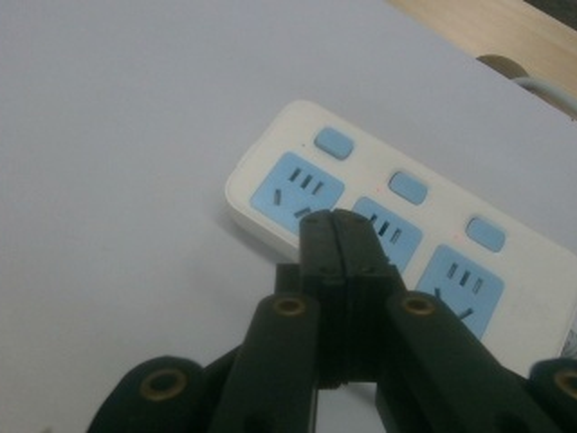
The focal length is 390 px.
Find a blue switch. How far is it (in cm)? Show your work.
Location: (484, 231)
Endpoints: (470, 224), (504, 244)
Apparent size = √((504 - 470)² + (244 - 224)²) = 39 px
Actual size ≈ 1.8 cm
Depth = focal length × actual size / apparent size = 390 × 1.8 / 39 = 18.0 cm
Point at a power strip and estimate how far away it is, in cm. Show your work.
Location: (471, 257)
Endpoints: (250, 149), (566, 333)
Apparent size = √((566 - 250)² + (333 - 149)²) = 366 px
Actual size ≈ 16.6 cm
Depth = focal length × actual size / apparent size = 390 × 16.6 / 366 = 17.7 cm
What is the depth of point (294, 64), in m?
0.247
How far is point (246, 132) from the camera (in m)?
0.228
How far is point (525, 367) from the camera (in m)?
0.164
